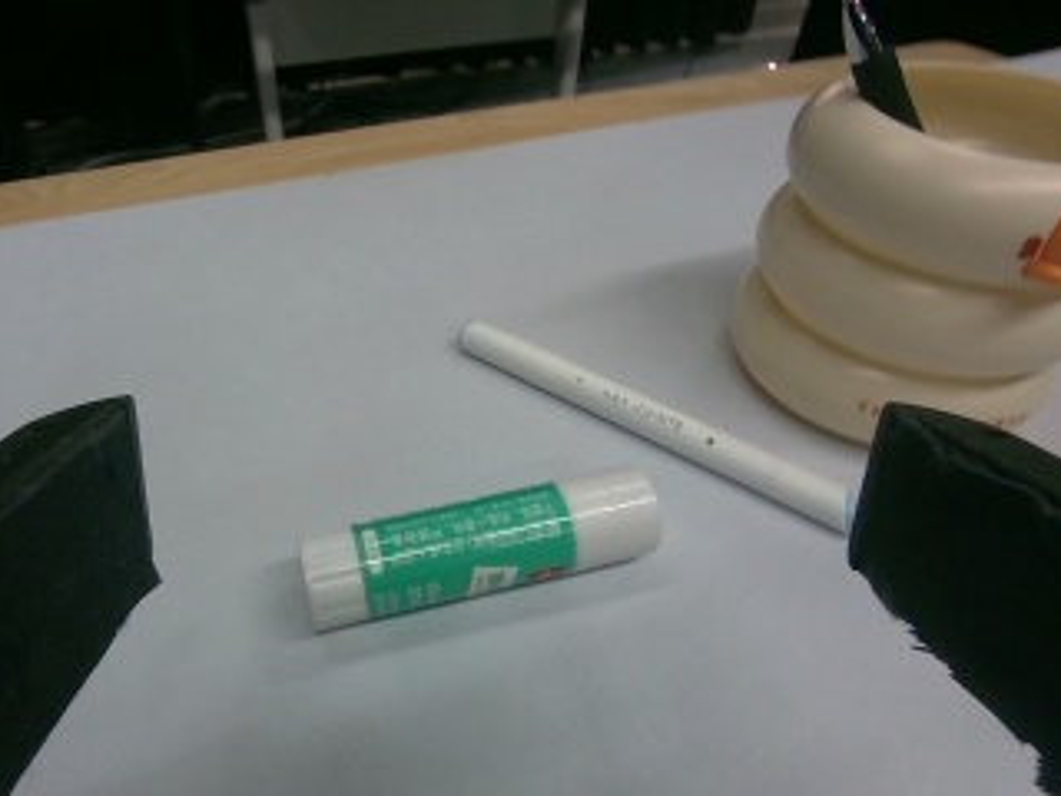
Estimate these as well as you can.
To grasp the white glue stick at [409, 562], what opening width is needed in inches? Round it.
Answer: 1 inch.
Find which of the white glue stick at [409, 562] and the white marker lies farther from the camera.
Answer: The white marker.
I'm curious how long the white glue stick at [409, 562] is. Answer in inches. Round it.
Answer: 4 inches.
